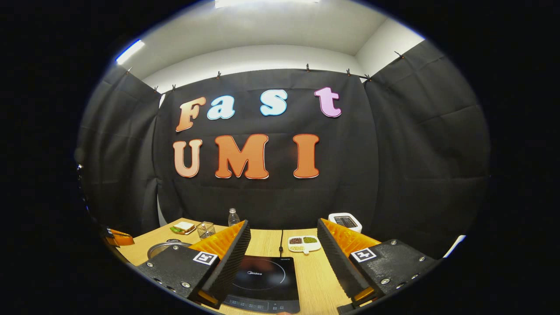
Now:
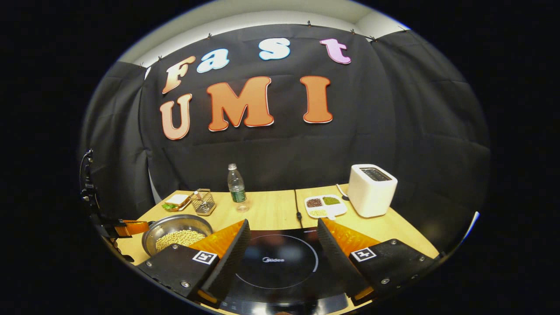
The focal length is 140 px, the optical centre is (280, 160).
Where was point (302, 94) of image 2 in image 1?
[294, 151]
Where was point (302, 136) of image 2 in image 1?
[292, 189]
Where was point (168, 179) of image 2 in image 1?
[175, 208]
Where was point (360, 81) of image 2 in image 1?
[347, 135]
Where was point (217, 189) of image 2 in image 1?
[219, 223]
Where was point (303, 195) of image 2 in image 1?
[288, 235]
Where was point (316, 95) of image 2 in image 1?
[306, 153]
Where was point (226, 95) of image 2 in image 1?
[231, 148]
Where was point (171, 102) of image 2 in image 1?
[184, 143]
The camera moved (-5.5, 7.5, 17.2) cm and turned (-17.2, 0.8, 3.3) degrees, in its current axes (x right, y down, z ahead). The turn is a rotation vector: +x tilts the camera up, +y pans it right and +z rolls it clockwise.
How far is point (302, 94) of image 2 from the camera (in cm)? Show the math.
In image 1: (294, 151)
Lens distortion: too large to triangulate
Depth ~ 67.9 cm
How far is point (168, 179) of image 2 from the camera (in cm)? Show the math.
In image 1: (175, 208)
Lens distortion: too large to triangulate
Depth ~ 73.4 cm
